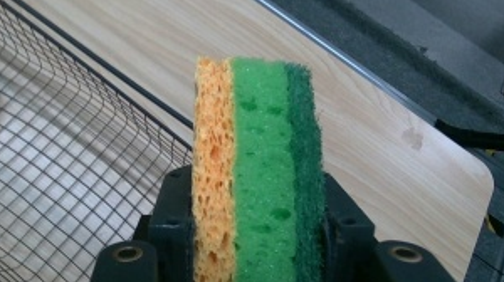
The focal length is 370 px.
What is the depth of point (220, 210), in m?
0.076
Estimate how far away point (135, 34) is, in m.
0.359
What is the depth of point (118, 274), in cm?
6.4
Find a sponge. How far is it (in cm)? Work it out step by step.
Location: (257, 180)
Endpoints: (193, 214), (321, 217)
Size in pixels = sqrt((321 - 193)**2 + (217 - 214)**2) = 128 px
True size ~ 2.7 cm
Distance = focal length * true size / size in pixels = 370 * 2.7 / 128 = 7.8 cm
